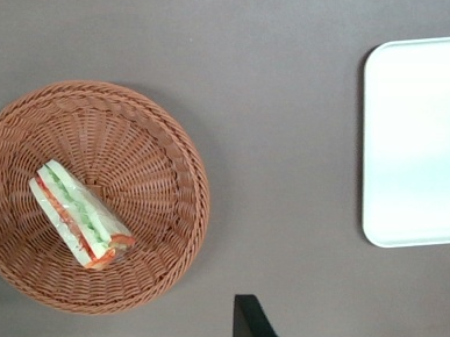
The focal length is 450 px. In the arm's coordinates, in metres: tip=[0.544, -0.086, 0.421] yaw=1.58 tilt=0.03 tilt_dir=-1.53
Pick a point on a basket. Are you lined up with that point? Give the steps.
Basket: pixel (158, 145)
Where the gripper would land: (159, 139)
Gap right in the picture ≈ -0.001 m
Gap up in the picture ≈ -0.009 m
Picture right, in the arm's axes = (cos(yaw), sin(yaw)) = (cos(1.58), sin(1.58)) = (-0.009, 1.000)
Picture up, in the arm's axes = (-sin(yaw), cos(yaw)) = (-1.000, -0.009)
Move = gap right × picture right + gap up × picture up = -0.001 × (-0.009, 1.000) + (-0.009) × (-1.000, -0.009) = (0.009, -0.001) m
New position = tip + move = (0.544, -0.086) + (0.009, -0.001) = (0.553, -0.087) m
Length of the move = √(0.009² + (-0.001)²) = 0.009 m
Lined up (within 0.02 m)? 0.009 < 0.02, so yes
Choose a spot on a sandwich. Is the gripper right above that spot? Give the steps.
Sandwich: pixel (78, 214)
Where the gripper would land: (159, 139)
Gap right in the picture ≈ -0.090 m
Gap up in the picture ≈ -0.074 m
Picture right, in the arm's axes = (cos(yaw), sin(yaw)) = (cos(1.58), sin(1.58)) = (-0.009, 1.000)
Picture up, in the arm's axes = (-sin(yaw), cos(yaw)) = (-1.000, -0.009)
Move = gap right × picture right + gap up × picture up = -0.090 × (-0.009, 1.000) + (-0.074) × (-1.000, -0.009) = (0.075, -0.089) m
New position = tip + move = (0.544, -0.086) + (0.075, -0.089) = (0.619, -0.175) m
Length of the move = √(0.075² + (-0.089)²) = 0.116 m
Lined up (within 0.02 m)? 0.116 ≥ 0.02, so no
